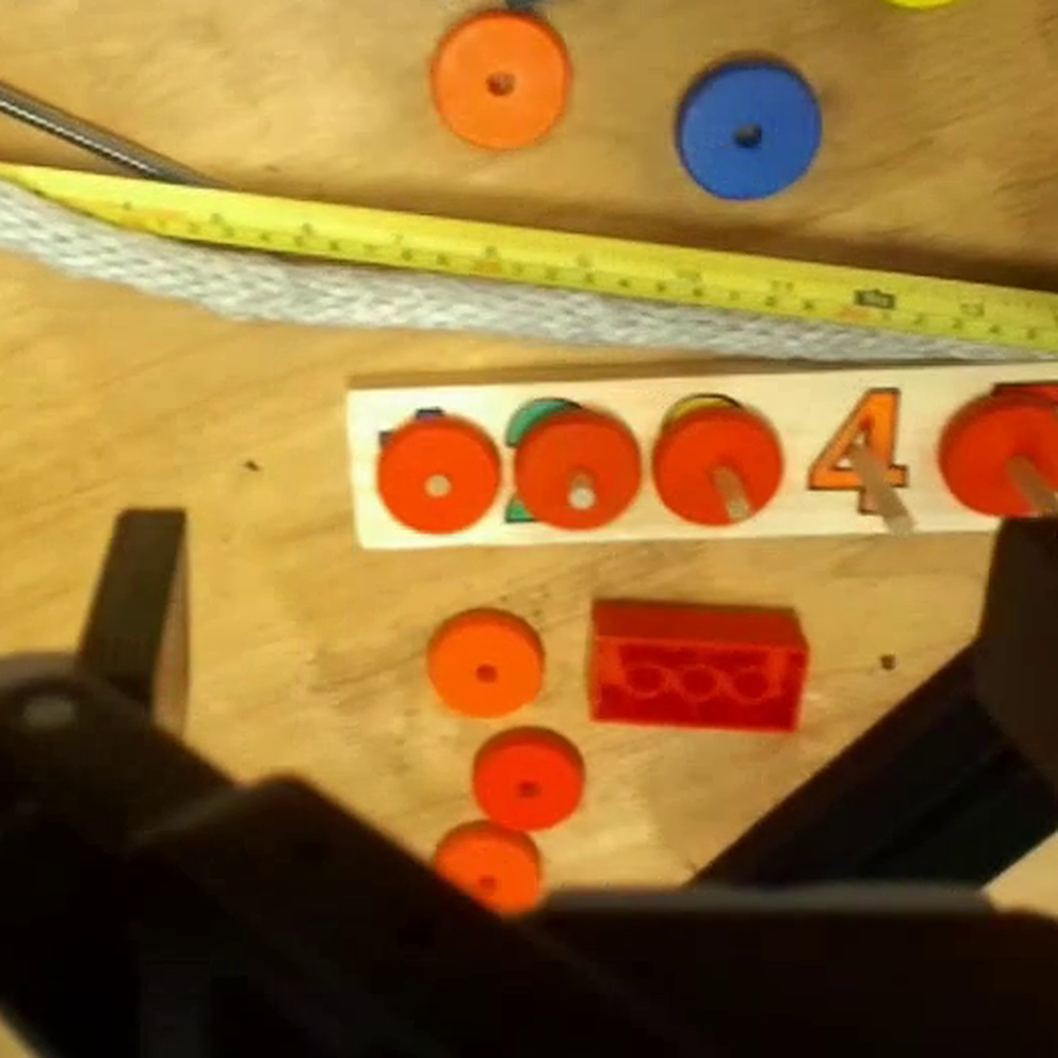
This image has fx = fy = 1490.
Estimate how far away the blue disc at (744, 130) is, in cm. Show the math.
Actual size ≈ 3.8 cm
Opposite edges: (677, 130), (821, 130)
Size in pixels = 821 - 677 = 144 px
Depth = focal length × actual size / size in pixels = 1490 × 3.8 / 144 = 39.3 cm
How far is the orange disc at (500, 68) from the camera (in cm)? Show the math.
Actual size ≈ 3.7 cm
Opposite edges: (500, 11), (500, 149)
Size in pixels = 149 - 11 = 138 px
Depth = focal length × actual size / size in pixels = 1490 × 3.7 / 138 = 39.9 cm
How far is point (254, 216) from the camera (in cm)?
42.3
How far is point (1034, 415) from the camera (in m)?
0.42
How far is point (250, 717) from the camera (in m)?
0.51
